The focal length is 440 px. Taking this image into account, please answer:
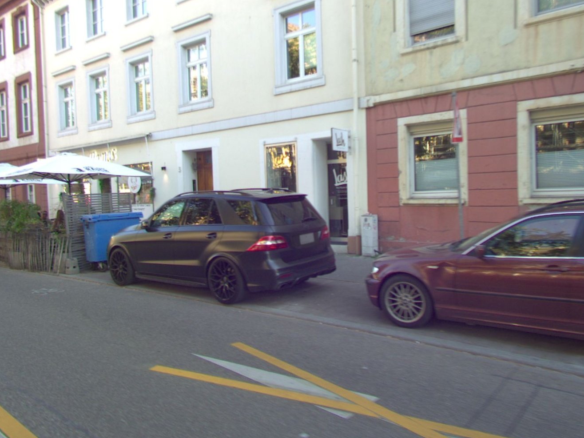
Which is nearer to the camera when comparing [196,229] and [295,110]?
[196,229]

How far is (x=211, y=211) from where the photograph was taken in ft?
23.4

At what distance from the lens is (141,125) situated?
49.9ft

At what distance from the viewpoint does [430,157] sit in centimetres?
1152

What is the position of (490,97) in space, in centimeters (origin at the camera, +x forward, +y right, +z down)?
(866, 388, -231)

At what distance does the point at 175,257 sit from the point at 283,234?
2.02 m

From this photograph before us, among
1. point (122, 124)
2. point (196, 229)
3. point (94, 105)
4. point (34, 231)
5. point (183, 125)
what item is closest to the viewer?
point (196, 229)

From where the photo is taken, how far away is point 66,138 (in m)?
18.1

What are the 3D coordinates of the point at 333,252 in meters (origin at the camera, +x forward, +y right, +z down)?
(7.29, 0.68, 0.53)

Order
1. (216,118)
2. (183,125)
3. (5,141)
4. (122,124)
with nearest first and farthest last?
(216,118)
(183,125)
(122,124)
(5,141)

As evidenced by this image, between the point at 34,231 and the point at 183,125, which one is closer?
the point at 34,231

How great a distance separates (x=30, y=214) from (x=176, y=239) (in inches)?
227

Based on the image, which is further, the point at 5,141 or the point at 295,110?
the point at 5,141

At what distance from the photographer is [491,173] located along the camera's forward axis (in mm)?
8741

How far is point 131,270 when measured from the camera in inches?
329

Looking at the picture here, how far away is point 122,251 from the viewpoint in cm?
826

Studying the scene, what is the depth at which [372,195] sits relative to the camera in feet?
34.1

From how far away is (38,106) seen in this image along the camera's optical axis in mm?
19258

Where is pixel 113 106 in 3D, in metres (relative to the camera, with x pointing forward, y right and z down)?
(16.10, -6.58, -4.05)

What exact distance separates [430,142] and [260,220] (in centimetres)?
777

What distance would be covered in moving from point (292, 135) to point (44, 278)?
6.77 meters

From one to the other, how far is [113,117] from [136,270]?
32.3 ft

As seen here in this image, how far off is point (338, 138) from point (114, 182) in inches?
384
